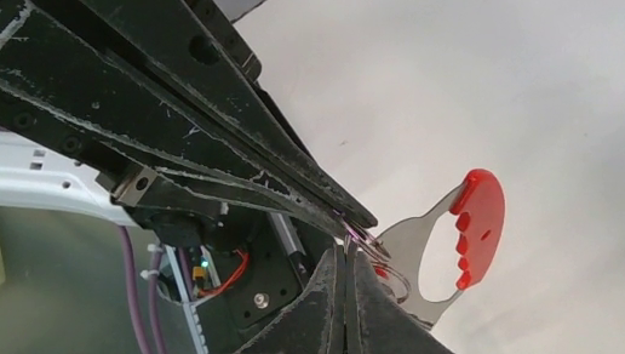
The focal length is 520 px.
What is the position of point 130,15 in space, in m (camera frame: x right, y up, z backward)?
(-0.047, 0.042, -0.142)

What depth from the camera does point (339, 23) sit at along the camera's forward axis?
1.886 feet

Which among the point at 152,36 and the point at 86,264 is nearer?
the point at 152,36

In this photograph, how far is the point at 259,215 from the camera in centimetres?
50.2

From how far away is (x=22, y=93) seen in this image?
0.441 ft

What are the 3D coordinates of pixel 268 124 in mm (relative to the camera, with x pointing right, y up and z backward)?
(-13, 16, -165)

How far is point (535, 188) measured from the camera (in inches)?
16.47

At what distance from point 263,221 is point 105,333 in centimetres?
20.5

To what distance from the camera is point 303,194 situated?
17.0cm

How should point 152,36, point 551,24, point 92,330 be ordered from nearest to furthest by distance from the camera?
point 152,36 < point 551,24 < point 92,330

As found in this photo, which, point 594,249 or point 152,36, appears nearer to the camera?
point 152,36

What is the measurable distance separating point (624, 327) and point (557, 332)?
0.150 feet

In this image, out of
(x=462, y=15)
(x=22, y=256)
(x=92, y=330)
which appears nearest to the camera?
(x=462, y=15)

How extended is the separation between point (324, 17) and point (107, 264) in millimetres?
359

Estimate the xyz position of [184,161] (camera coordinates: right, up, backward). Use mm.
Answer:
(-38, 4, -160)

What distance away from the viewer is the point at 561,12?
1.539ft

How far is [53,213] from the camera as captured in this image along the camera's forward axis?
644 mm

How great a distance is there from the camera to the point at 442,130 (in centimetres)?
47.5

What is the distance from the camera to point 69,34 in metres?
0.135

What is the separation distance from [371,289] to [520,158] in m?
0.366

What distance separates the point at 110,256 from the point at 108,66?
481 millimetres

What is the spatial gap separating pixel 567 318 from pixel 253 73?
30.3 centimetres

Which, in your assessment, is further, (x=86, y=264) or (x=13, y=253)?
(x=13, y=253)
